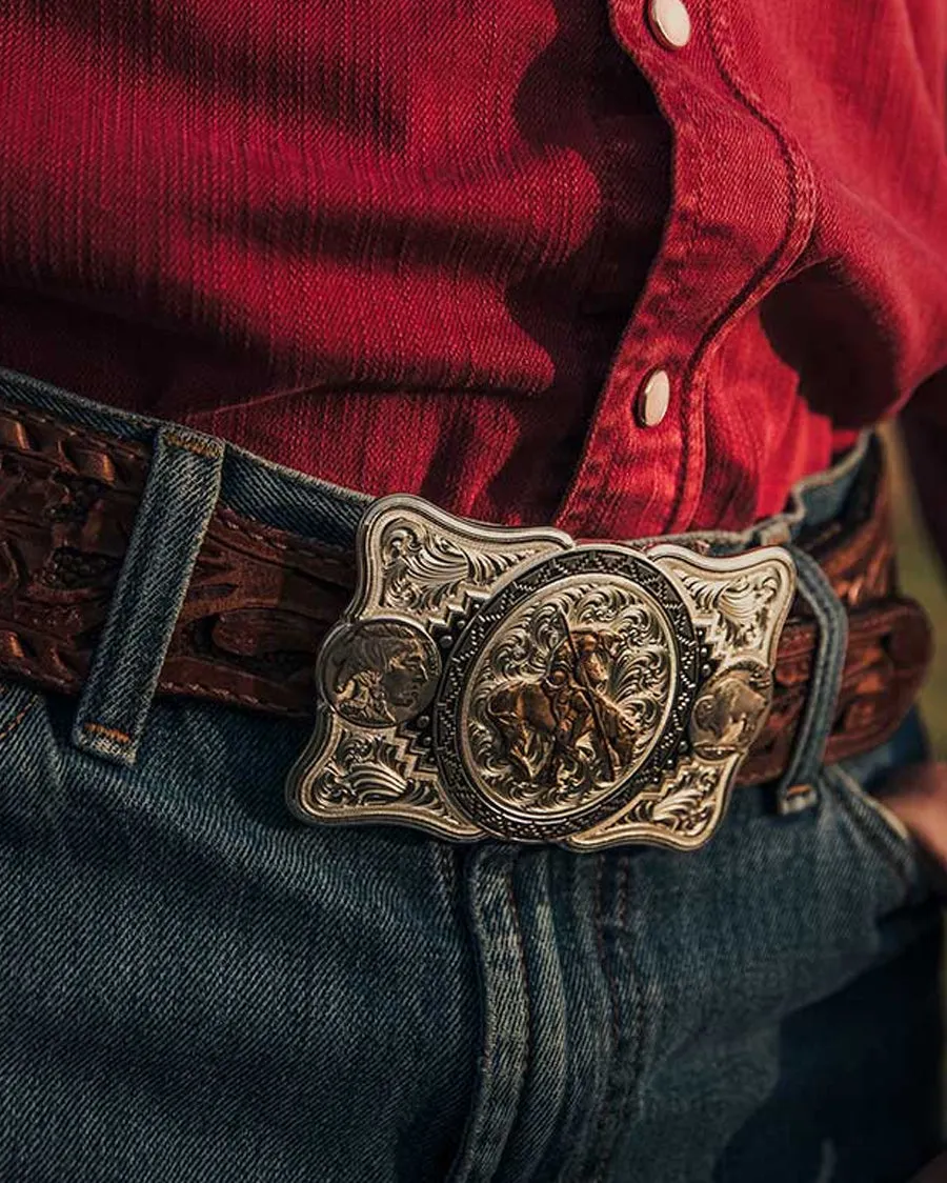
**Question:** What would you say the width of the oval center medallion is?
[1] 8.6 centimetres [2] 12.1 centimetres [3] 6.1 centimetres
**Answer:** 3

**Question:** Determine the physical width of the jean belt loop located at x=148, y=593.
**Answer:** 1.2 centimetres.

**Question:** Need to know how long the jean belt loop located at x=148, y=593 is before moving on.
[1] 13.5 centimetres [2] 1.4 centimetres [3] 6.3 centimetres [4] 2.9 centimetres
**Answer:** 3

